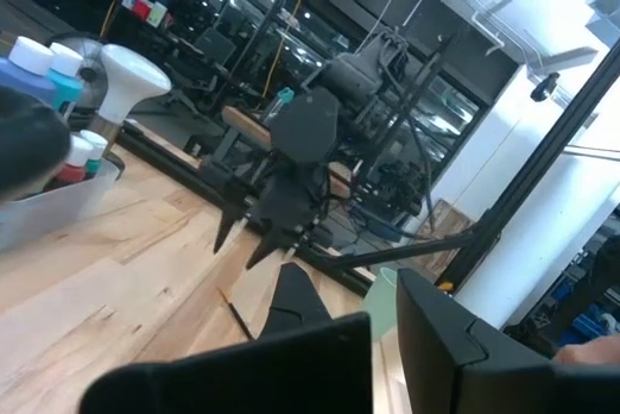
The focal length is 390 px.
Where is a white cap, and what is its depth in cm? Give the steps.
Pixel: (31, 55)
Edge pixels: (25, 70), (38, 43)
Span in the image = sqrt((38 - 25)^2 + (70 - 43)^2) = 30 px
Real span ≈ 2.7 cm
Depth = focal length * real span / span in the image = 390 * 2.7 / 30 = 35.1 cm
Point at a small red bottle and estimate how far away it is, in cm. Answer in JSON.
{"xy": [71, 174], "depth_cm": 39.4}
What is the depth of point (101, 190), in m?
0.46
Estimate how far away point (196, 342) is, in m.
0.40
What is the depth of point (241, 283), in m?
0.55
